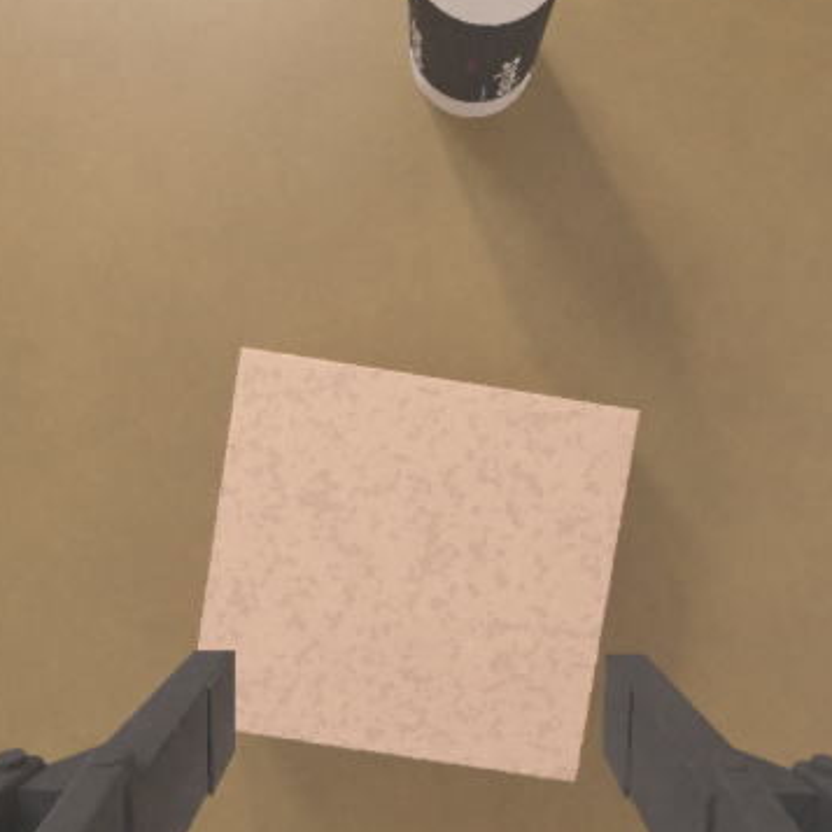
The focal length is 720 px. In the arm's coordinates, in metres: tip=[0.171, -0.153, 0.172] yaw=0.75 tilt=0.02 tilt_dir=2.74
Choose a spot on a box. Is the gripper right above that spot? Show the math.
Box: at (416, 562)
Spot straight below the gripper: (421, 590)
Offset right in the picture ≈ -0.002 m
Offset up in the picture ≈ 0.010 m
Picture right, in the arm's axes = (cos(yaw), sin(yaw)) = (cos(0.75), sin(0.75)) = (0.732, 0.682)
Picture up, in the arm's axes = (-sin(yaw), cos(yaw)) = (-0.682, 0.732)
Move = offset right × picture right + offset up × picture up = -0.002 × (0.732, 0.682) + 0.010 × (-0.682, 0.732) = (-0.008, 0.006) m
Target = tip + move = (0.171, -0.153) + (-0.008, 0.006) = (0.163, -0.147) m
Distance to move = √((-0.008)² + 0.006²) = 0.010 m
Lined up (within 0.02 m)? 0.010 < 0.02, so yes
